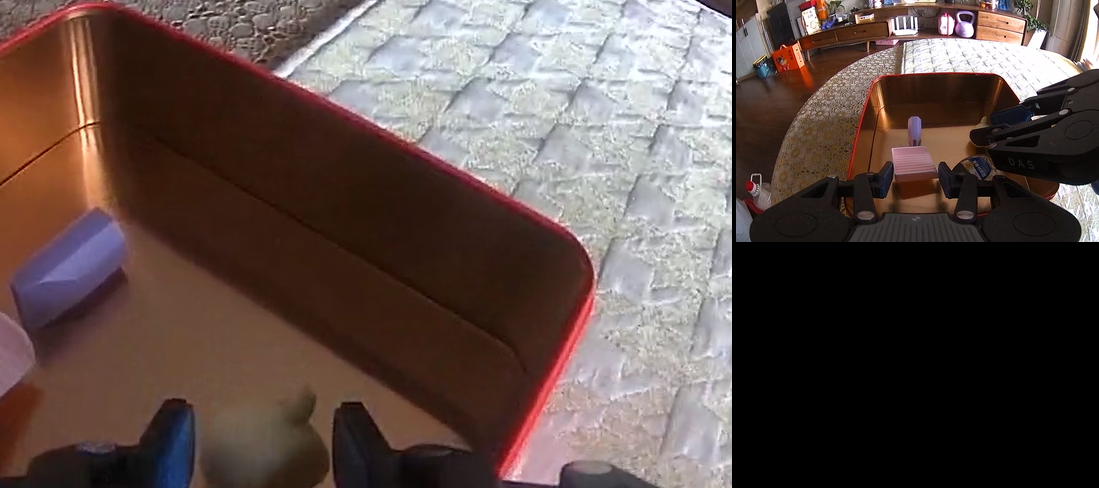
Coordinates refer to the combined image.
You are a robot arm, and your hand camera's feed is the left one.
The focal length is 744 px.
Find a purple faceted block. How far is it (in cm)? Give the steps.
Position in the image: (67, 266)
Edges: (18, 314), (122, 230)
Size in the image = sqrt((122 - 18)**2 + (314 - 230)**2) = 134 px
Physical size ~ 3.9 cm
Depth = focal length * physical size / size in the image = 744 * 3.9 / 134 = 21.7 cm
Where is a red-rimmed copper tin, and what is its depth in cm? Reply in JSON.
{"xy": [567, 262], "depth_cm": 17.4}
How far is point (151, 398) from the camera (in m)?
0.206
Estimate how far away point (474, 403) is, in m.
0.207
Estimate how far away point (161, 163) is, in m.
0.258
